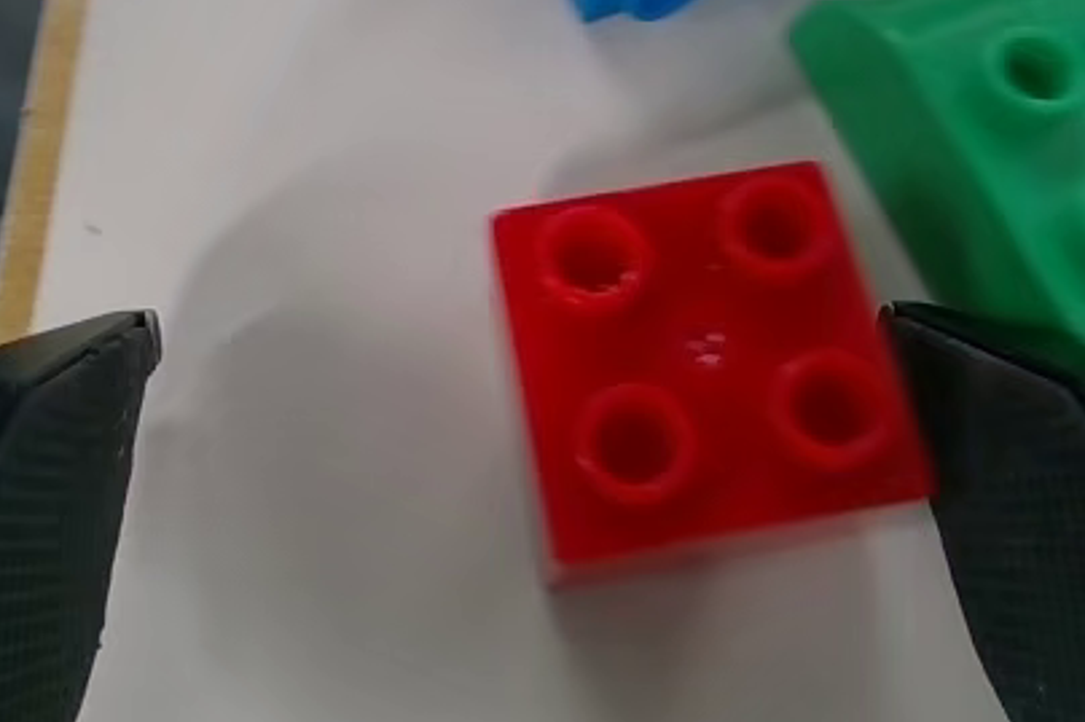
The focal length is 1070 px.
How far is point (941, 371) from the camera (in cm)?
8.9
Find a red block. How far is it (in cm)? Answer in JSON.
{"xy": [707, 366], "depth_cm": 9.0}
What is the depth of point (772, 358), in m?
0.090
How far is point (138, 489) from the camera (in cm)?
10.8
